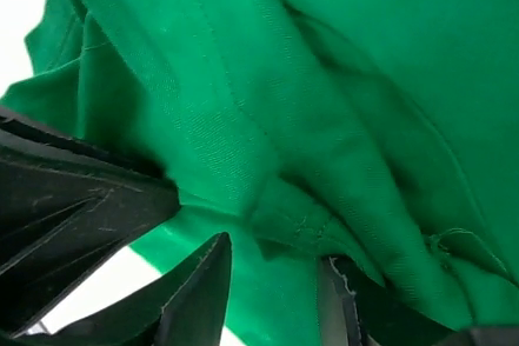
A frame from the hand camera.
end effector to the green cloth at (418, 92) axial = 7 millimeters
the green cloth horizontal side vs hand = right
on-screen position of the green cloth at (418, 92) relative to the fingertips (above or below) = above
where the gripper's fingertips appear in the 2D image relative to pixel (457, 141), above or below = below
